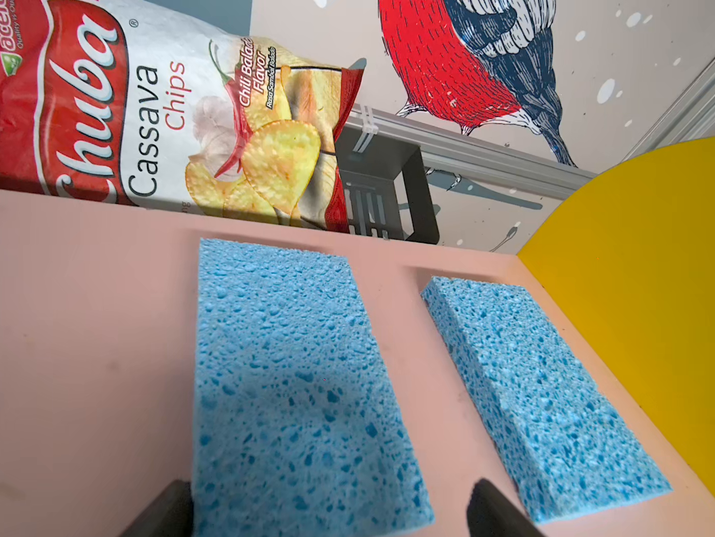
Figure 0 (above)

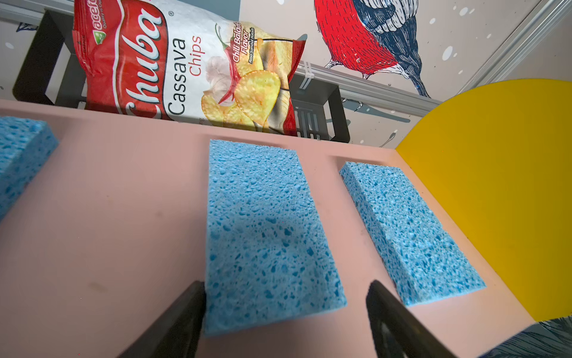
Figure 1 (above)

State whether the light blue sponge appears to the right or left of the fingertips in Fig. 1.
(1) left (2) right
2

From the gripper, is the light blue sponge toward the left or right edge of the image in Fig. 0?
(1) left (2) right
2

